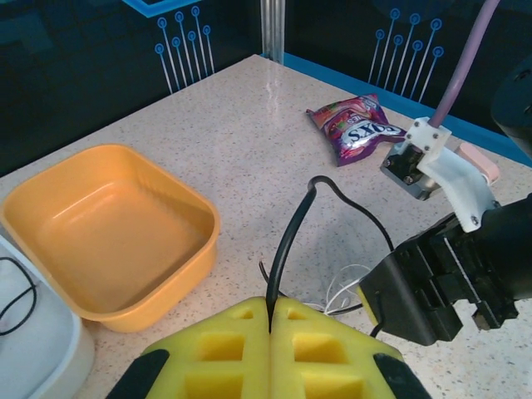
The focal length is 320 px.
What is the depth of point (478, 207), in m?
0.197
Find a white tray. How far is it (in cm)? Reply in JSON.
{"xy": [46, 357], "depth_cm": 31.0}
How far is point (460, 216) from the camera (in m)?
0.195
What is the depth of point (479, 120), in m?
0.553
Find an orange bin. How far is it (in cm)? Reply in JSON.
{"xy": [120, 237], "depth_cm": 40.3}
